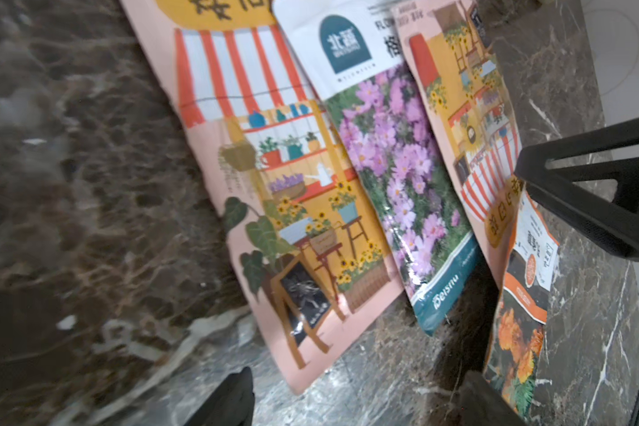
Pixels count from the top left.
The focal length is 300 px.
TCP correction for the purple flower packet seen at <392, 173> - 2.1 cm to the right, then 3.7 cm up
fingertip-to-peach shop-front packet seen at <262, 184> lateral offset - 3.6 cm to the left
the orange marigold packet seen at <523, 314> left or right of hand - right
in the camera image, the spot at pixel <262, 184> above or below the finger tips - above
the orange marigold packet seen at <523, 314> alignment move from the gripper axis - 12.5 cm to the right, then 6.9 cm down
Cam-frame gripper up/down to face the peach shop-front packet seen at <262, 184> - up
